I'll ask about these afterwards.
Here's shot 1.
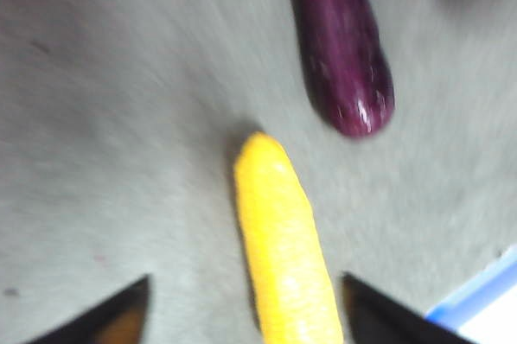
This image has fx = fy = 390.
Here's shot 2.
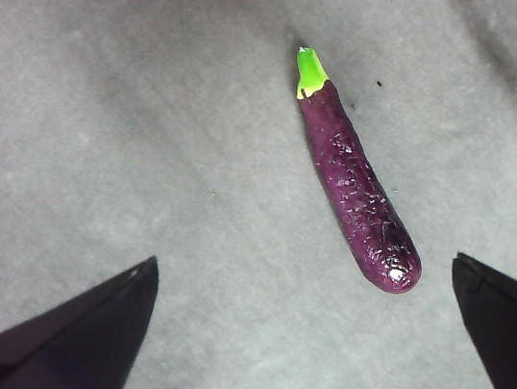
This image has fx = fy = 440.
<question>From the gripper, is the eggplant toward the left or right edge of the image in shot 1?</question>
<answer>right</answer>
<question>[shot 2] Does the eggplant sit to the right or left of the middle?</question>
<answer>right</answer>
